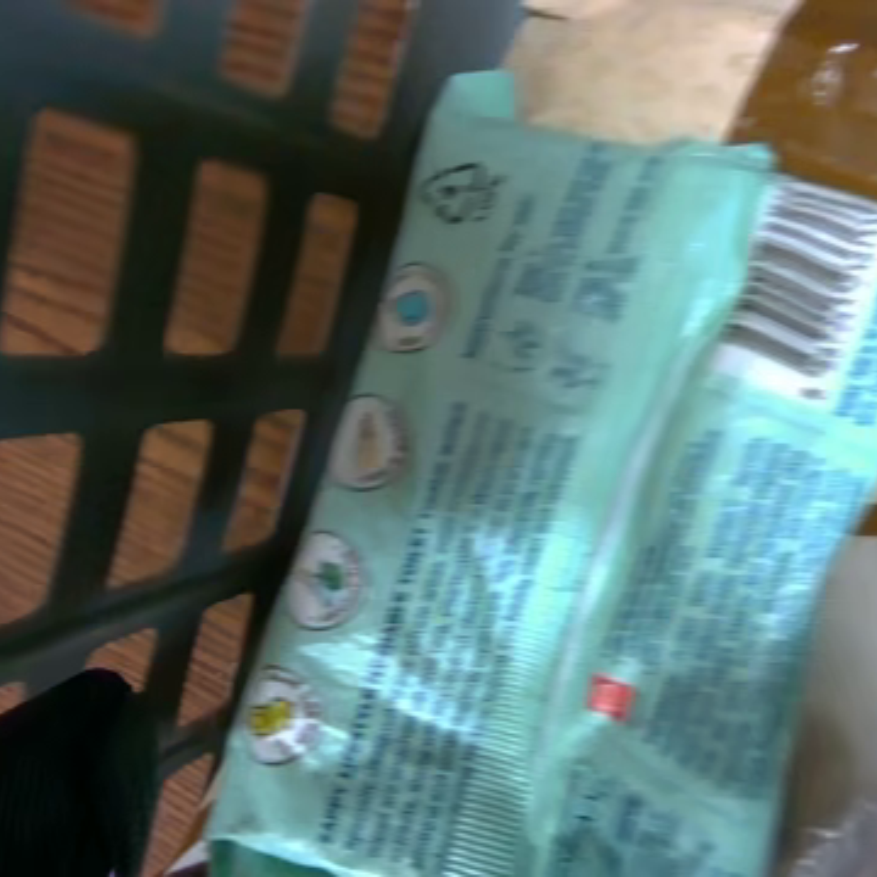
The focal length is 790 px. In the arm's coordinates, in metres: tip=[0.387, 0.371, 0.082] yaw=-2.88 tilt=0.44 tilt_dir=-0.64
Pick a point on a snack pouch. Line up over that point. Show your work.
Snack pouch: at (571, 247)
Spot straight below the gripper: (509, 718)
Gap right in the picture ≈ 0.004 m
Gap up in the picture ≈ 0.057 m
Picture right, in the arm's axes = (cos(yaw), sin(yaw)) = (cos(-2.88), sin(-2.88)) = (-0.966, -0.259)
Picture up, in the arm's axes = (-sin(yaw), cos(yaw)) = (0.259, -0.966)
Move = gap right × picture right + gap up × picture up = 0.004 × (-0.966, -0.259) + 0.057 × (0.259, -0.966) = (0.011, -0.056) m
New position = tip + move = (0.387, 0.371) + (0.011, -0.056) = (0.398, 0.315) m
Distance to move = √(0.011² + (-0.056)²) = 0.057 m
Lined up to begin with (within 0.02 m)? 0.057 ≥ 0.02, so no
